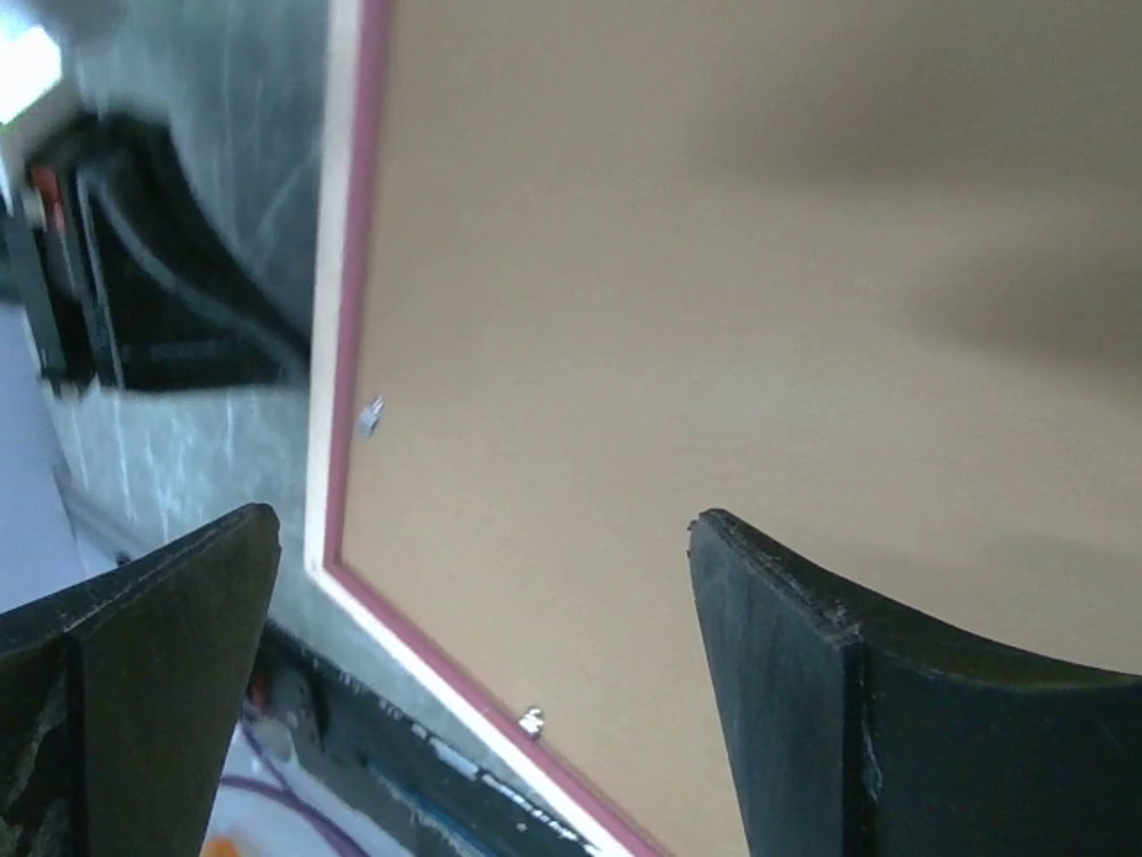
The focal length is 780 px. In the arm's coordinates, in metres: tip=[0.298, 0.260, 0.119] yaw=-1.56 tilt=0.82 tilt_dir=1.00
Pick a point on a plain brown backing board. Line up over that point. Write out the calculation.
Plain brown backing board: at (812, 266)
Spot straight below the gripper: (745, 369)
Gap right in the image ≈ 0.014 m
Gap up in the image ≈ 0.032 m
Image right, in the arm's axes = (cos(yaw), sin(yaw)) = (cos(-1.56), sin(-1.56)) = (0.011, -1.000)
Image up, in the arm's axes = (-sin(yaw), cos(yaw)) = (1.000, 0.011)
Move = gap right × image right + gap up × image up = 0.014 × (0.011, -1.000) + 0.032 × (1.000, 0.011) = (0.032, -0.014) m
Goal = tip + move = (0.298, 0.260) + (0.032, -0.014) = (0.330, 0.246) m
Distance to move = √(0.032² + (-0.014)²) = 0.035 m
Lined up to begin with (within 0.02 m)? 0.035 ≥ 0.02, so no
